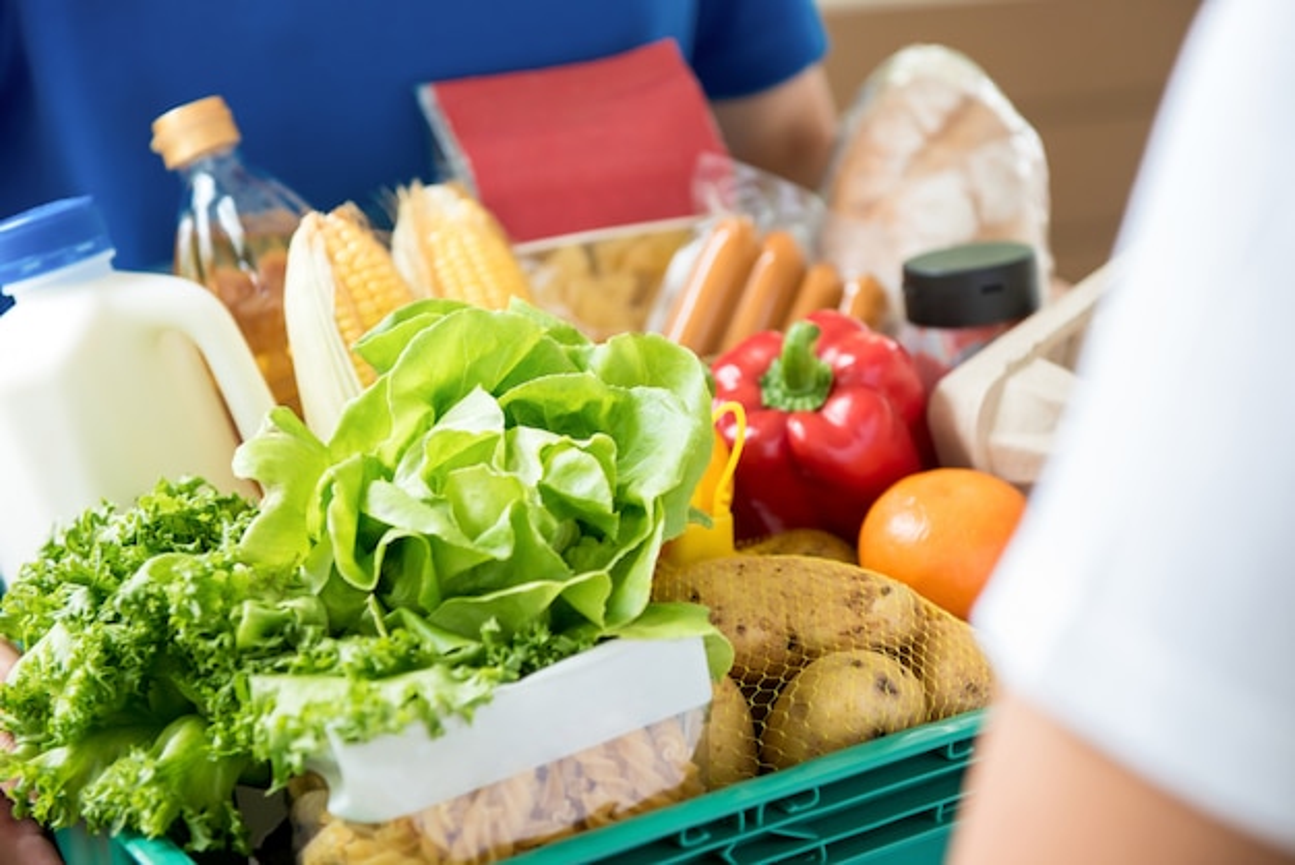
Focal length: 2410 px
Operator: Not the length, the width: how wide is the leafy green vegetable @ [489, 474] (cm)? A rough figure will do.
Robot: approx. 20 centimeters
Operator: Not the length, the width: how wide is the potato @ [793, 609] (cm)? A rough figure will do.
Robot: approx. 6 centimeters
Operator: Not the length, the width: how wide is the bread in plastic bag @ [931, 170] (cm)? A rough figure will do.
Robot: approx. 16 centimeters
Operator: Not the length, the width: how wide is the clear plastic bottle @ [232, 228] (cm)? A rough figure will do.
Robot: approx. 7 centimeters
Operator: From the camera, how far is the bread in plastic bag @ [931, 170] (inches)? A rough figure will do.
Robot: approx. 61 inches
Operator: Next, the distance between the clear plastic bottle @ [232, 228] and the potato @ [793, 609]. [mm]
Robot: approx. 405 millimeters
